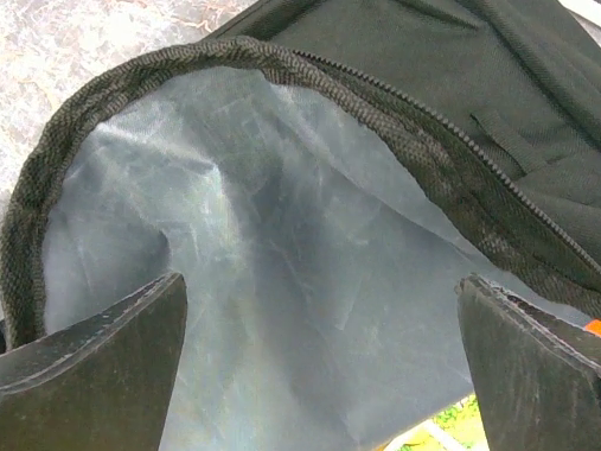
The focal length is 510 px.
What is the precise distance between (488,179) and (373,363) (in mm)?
86

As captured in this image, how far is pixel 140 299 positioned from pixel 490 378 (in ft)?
0.27

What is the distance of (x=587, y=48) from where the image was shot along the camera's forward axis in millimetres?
262

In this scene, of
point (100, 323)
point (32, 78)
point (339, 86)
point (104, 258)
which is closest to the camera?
point (100, 323)

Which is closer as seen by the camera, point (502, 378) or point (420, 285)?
point (502, 378)

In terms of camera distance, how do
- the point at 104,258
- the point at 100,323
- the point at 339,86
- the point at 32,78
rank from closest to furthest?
the point at 100,323 < the point at 339,86 < the point at 104,258 < the point at 32,78

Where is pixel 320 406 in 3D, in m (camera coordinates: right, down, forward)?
(0.007, 0.065, 0.183)

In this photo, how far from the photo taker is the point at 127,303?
118 mm

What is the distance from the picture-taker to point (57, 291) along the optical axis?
0.15 metres

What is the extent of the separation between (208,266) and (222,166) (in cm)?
3.5

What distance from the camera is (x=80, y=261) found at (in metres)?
0.16

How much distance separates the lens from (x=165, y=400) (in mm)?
131

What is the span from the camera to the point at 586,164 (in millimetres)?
205

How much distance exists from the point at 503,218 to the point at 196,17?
13.04 inches

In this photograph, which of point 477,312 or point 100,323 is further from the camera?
point 477,312

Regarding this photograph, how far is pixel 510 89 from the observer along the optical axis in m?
0.23

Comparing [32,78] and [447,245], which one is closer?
[447,245]

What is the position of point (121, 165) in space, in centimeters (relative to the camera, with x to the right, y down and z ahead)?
(-5.5, -1.9, 16.2)

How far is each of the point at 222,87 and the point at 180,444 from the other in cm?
12.9

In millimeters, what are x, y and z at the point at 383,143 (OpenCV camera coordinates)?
(21, -21, 129)

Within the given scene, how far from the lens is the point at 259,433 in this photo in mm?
185

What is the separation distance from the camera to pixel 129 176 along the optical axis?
165mm

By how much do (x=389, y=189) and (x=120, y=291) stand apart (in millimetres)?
91
